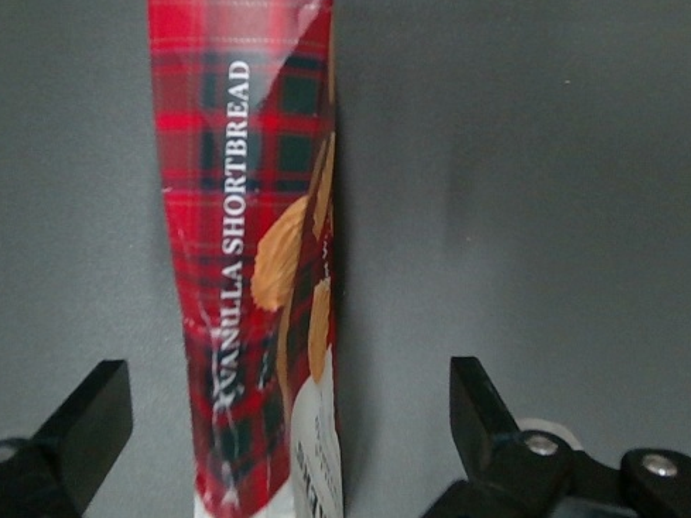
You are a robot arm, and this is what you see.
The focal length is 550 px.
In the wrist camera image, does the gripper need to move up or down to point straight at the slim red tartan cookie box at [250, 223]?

up

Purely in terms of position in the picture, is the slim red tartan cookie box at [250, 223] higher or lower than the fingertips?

higher

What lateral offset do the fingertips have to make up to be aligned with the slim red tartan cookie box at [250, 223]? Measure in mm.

4 left

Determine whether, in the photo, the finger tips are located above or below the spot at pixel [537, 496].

above

